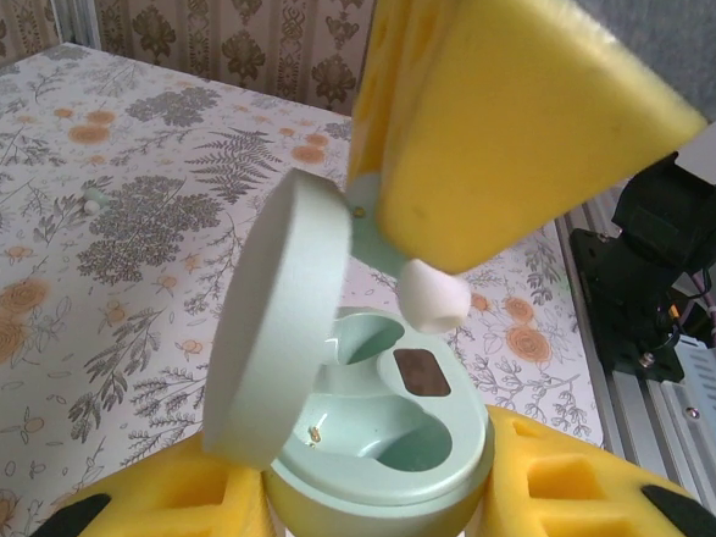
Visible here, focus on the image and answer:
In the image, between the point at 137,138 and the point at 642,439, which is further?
the point at 137,138

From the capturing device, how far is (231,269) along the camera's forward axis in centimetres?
40.3

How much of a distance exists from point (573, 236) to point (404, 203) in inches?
20.73

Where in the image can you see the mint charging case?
(379, 457)

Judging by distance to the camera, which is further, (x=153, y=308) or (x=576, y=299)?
(x=576, y=299)

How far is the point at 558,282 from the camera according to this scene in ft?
1.560

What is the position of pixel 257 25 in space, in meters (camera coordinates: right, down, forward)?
(-0.144, -0.350, 0.677)

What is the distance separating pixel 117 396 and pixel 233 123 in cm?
39.1

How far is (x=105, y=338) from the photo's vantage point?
1.087 feet

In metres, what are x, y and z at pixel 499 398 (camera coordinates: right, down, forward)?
(0.106, 0.098, 0.356)

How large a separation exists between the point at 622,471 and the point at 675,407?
395 millimetres

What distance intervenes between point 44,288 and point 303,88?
19.41 inches

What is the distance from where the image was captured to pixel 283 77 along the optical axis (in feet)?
2.360

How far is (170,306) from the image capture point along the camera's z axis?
363 millimetres

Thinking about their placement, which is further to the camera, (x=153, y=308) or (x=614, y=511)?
(x=153, y=308)

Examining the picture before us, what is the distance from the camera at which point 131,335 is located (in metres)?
0.338

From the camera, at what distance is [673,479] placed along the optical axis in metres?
0.332

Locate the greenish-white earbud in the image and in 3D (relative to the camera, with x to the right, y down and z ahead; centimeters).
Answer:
(433, 299), at (1.1, 0.4, 6.7)

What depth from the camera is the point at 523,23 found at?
0.163 ft
